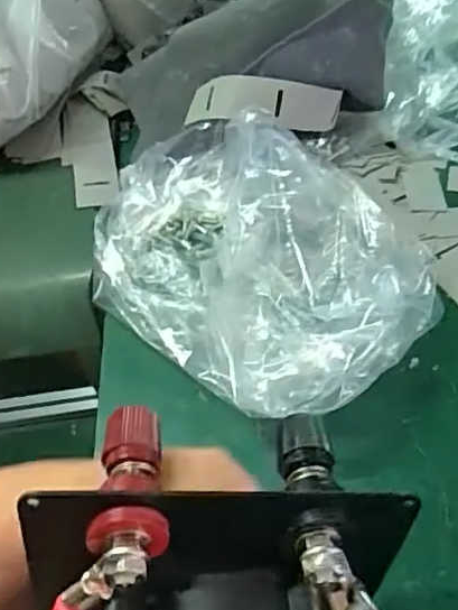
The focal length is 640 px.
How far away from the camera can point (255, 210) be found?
1.035 ft

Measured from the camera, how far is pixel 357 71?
355 millimetres

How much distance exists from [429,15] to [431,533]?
0.980 ft

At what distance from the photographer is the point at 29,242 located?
1.219 ft

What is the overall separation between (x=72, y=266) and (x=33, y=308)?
0.099 ft

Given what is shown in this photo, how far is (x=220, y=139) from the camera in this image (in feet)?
1.18

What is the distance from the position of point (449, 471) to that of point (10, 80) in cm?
33.0

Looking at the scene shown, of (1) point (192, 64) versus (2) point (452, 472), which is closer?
(2) point (452, 472)

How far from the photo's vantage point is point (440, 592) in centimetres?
23.5

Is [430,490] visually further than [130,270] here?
No

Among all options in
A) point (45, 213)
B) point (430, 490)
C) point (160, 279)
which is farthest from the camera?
point (45, 213)

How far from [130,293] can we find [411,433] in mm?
153

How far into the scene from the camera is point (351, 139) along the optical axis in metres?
0.38

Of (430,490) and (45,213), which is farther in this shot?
(45,213)

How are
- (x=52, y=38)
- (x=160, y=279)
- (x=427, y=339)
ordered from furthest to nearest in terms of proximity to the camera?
(x=52, y=38) → (x=160, y=279) → (x=427, y=339)

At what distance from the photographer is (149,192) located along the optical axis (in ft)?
1.14

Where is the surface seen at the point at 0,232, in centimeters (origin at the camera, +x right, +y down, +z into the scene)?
(-13.3, -4.3, 37.9)

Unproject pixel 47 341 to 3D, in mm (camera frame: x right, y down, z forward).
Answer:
(-93, 18, 336)

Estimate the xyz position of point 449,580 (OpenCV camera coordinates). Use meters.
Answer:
(0.081, 0.100, 0.236)

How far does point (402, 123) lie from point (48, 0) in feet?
0.79

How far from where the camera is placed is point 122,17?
458mm

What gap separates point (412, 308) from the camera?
297 mm

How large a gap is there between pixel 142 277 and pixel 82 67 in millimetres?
186
